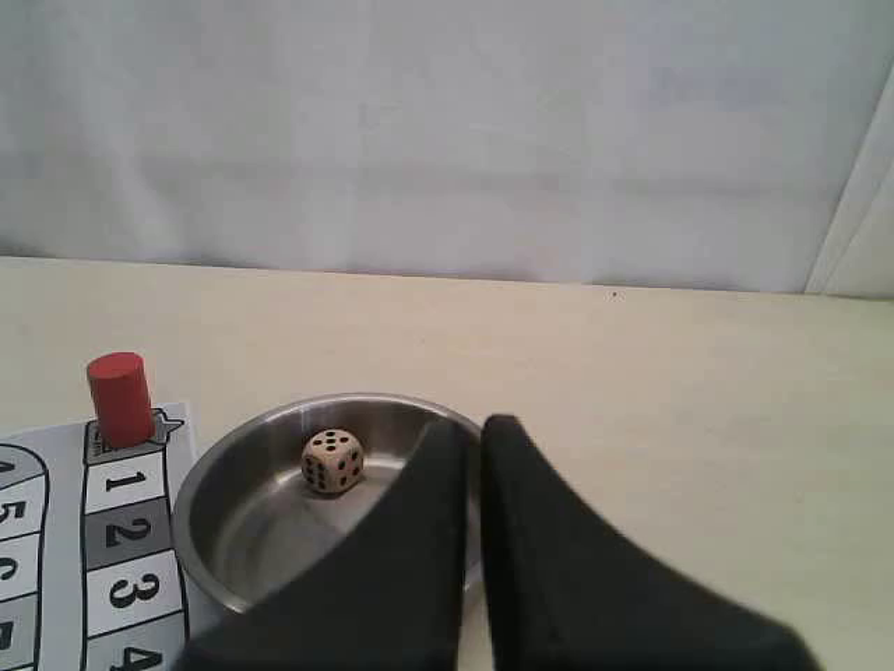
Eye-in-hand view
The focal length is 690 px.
Input: Considering only horizontal position, should the bowl @ (235, 522) be moved right or left to be centred in the frame?
1) left
2) right
Output: 2
Input: What camera-frame translation would place the bowl @ (235, 522) exactly where the die @ (333, 460) is (left/right, up/down, forward/back)?
1) left: 52mm, up: 30mm and forward: 21mm
2) right: 52mm, down: 30mm and forward: 21mm
3) left: 52mm, down: 30mm and forward: 21mm
4) right: 52mm, up: 30mm and forward: 21mm
Output: 4
Input: Hey, quick question: would the die be too wide for the gripper if the fingers open to 59mm?
1) No
2) Yes
Output: 1
